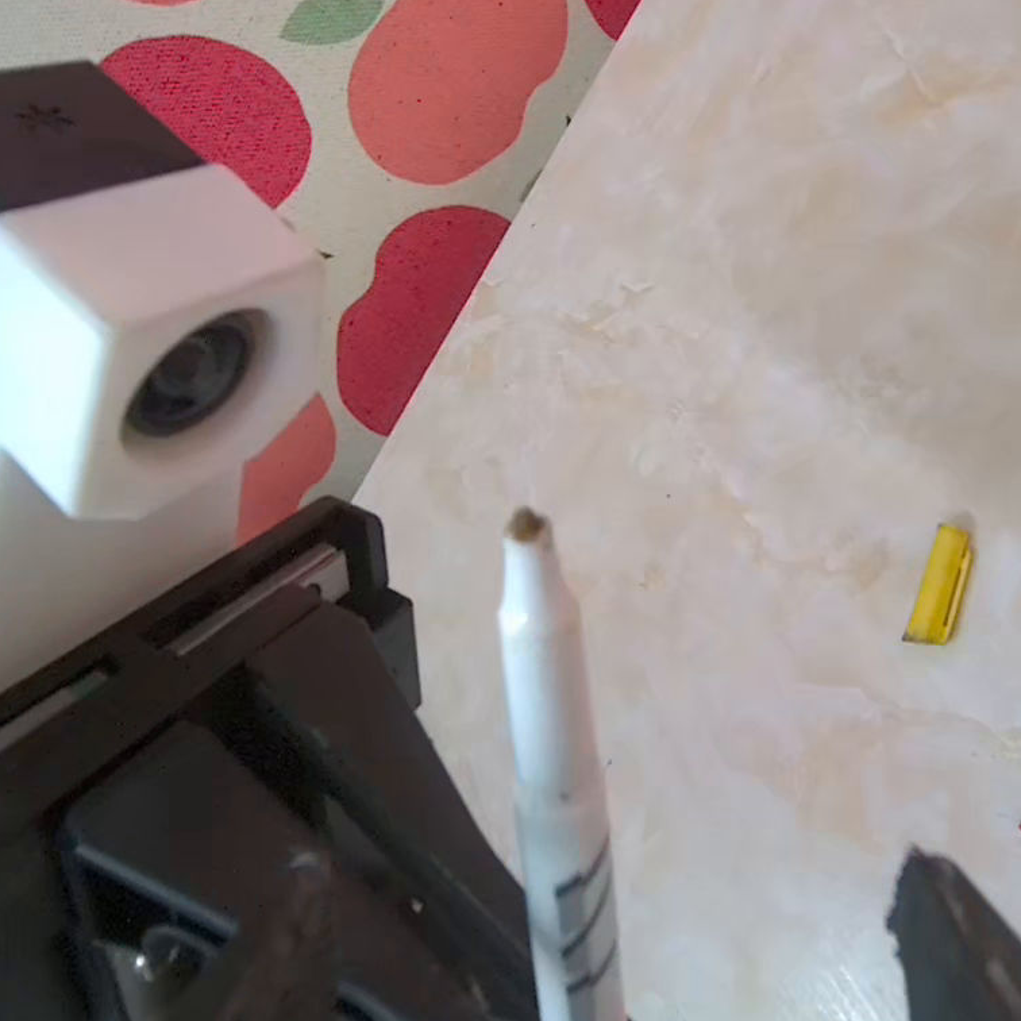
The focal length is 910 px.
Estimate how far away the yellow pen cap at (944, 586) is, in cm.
30.8
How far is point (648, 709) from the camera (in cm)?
40.2
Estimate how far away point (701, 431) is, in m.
0.439
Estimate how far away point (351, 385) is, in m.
0.686
